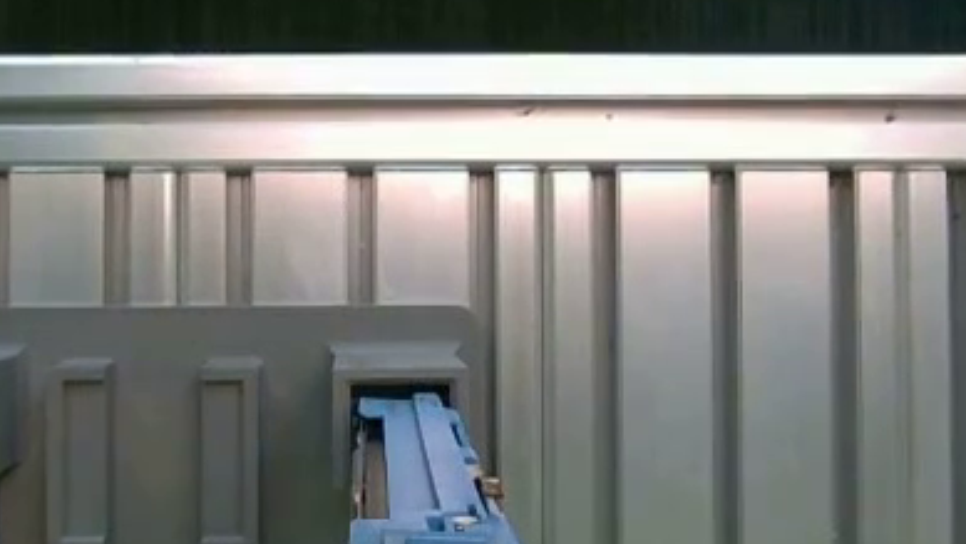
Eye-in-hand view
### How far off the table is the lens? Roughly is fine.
32 cm

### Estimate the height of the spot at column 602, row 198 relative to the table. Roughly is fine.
0 cm

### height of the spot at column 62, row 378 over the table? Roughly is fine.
2 cm

